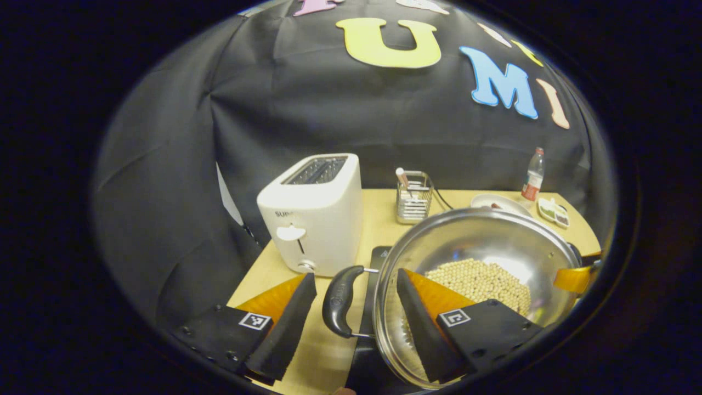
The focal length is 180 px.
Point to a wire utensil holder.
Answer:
(414,200)

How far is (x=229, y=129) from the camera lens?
1.480ft

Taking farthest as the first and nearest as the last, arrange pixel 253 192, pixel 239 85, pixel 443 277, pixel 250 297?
pixel 253 192 → pixel 239 85 → pixel 250 297 → pixel 443 277

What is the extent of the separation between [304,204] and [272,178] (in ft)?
1.46

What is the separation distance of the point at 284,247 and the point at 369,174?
0.38 meters

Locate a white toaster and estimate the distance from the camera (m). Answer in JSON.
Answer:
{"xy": [312, 219], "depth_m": 0.193}

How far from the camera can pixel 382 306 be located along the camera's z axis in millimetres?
121

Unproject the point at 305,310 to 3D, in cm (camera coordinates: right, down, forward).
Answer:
(-3.3, 9.1, 10.0)

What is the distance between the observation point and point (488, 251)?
202mm

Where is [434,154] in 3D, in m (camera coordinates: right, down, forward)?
(0.251, -0.156, 0.473)

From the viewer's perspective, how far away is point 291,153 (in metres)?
0.51

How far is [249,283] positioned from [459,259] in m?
0.36

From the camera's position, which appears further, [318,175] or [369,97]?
[369,97]

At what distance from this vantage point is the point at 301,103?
421mm

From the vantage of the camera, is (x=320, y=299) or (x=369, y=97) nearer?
(x=320, y=299)

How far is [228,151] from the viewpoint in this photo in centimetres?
49.2

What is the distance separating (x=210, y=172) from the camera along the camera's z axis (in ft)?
1.45

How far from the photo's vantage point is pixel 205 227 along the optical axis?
0.41m

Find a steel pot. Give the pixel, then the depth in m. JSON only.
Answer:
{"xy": [482, 242], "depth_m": 0.207}

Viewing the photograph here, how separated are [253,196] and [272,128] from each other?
1.018 ft
